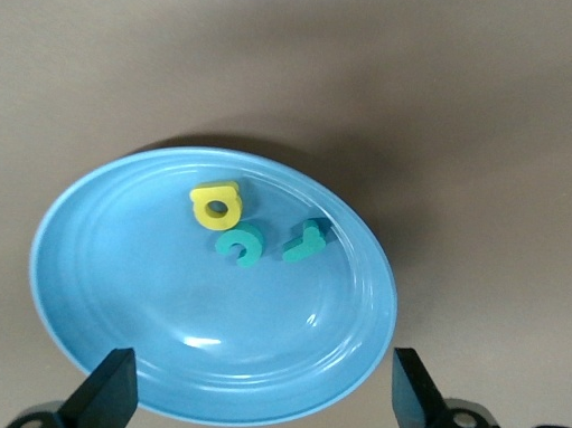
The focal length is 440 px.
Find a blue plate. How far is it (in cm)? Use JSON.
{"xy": [212, 358], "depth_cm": 27.8}
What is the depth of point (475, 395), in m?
0.297
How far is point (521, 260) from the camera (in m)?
0.244
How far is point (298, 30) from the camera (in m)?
0.190
